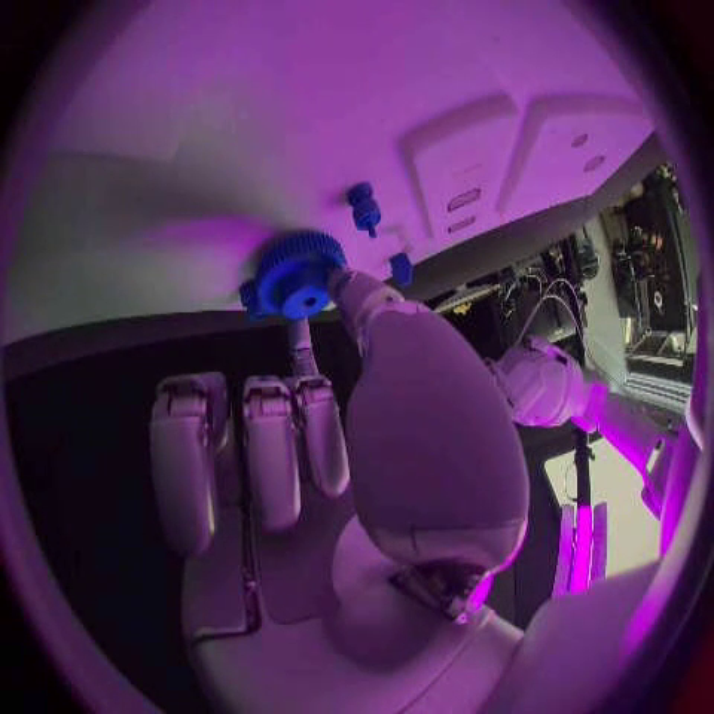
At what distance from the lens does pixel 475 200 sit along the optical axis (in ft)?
0.34

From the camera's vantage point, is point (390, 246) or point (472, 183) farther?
point (390, 246)

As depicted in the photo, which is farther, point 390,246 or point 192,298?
point 390,246

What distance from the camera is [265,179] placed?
0.198 ft

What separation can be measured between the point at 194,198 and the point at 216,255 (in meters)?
0.04

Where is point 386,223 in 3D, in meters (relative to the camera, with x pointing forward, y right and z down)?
(0.122, 0.023, -0.071)

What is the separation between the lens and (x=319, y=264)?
4.34 inches

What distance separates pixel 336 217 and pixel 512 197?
0.14 m

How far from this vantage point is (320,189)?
3.05 inches

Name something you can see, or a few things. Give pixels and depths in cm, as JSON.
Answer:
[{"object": "small blue peg", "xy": [362, 206], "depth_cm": 8.6}]

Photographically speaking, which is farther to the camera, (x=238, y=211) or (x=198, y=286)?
(x=198, y=286)

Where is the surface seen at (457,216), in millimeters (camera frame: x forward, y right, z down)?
(122, 78, -83)

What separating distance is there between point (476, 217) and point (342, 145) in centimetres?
13.4

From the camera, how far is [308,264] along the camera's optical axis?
4.25 inches

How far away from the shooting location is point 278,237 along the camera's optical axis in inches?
3.82

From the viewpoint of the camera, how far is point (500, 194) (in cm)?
10.2

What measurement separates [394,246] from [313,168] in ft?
0.36

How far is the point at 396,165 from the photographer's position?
2.96 inches
